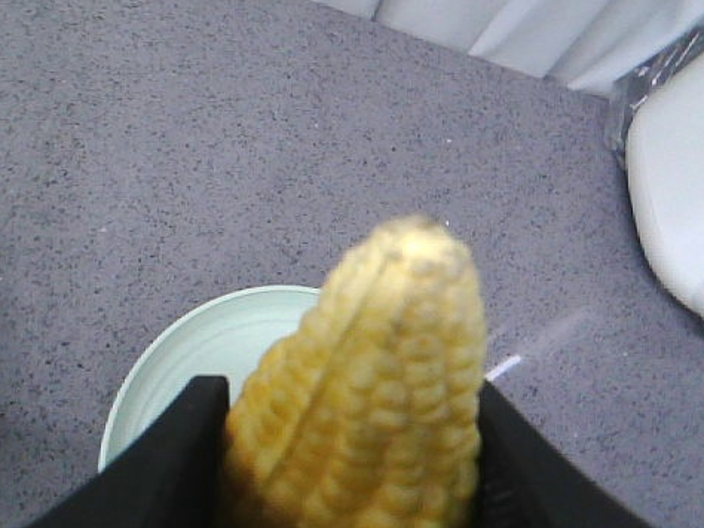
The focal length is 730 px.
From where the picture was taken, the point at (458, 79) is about 57.8 centimeters away.
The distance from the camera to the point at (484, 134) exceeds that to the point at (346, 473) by 46.9 centimeters.
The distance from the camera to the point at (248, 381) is 10.7 centimeters.
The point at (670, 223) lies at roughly 51.9 centimeters from the camera.
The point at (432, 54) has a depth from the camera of 58.1 centimeters.
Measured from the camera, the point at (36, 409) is 37.6 centimeters away.
